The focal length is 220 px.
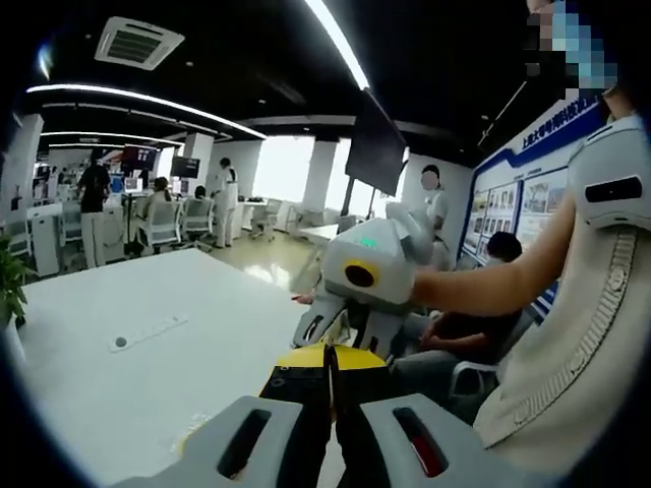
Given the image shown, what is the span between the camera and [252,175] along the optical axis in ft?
18.21

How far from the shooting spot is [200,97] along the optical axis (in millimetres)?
2953

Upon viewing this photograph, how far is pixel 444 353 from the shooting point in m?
0.85

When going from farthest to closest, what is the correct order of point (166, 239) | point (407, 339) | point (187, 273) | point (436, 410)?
point (166, 239) → point (407, 339) → point (187, 273) → point (436, 410)

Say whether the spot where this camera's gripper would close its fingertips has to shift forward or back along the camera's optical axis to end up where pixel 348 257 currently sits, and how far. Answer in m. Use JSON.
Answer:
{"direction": "forward", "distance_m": 0.025}

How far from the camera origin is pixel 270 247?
431.3cm

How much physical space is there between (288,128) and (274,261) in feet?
12.15

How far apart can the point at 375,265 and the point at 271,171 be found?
5.96 m

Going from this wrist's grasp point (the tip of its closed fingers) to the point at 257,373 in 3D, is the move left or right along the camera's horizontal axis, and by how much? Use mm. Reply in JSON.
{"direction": "left", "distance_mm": 172}

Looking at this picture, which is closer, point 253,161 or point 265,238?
point 265,238

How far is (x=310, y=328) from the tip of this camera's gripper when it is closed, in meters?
0.06

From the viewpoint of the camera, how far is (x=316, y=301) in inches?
7.31

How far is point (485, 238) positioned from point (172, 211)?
4.37m

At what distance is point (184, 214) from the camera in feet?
8.71

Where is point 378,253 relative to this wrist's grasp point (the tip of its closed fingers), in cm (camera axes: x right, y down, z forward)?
(3.5, -4.4, 1.7)

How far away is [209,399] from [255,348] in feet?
0.72

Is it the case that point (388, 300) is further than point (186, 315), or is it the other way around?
point (186, 315)

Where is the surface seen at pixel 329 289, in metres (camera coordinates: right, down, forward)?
(-0.001, 0.039, 0.186)

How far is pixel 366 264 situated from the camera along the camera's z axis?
0.14 metres

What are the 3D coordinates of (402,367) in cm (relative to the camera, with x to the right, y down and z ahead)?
(33.4, 56.9, 83.6)

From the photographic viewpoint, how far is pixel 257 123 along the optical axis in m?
4.48

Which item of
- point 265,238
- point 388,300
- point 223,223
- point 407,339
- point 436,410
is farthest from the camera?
point 265,238

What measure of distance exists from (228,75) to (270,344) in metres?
3.73

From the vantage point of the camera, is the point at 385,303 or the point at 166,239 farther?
the point at 166,239

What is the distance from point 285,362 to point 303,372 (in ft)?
0.04

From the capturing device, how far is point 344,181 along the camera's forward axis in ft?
16.43

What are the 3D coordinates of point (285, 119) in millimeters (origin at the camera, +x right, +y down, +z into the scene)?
(-1015, -2841, 4251)
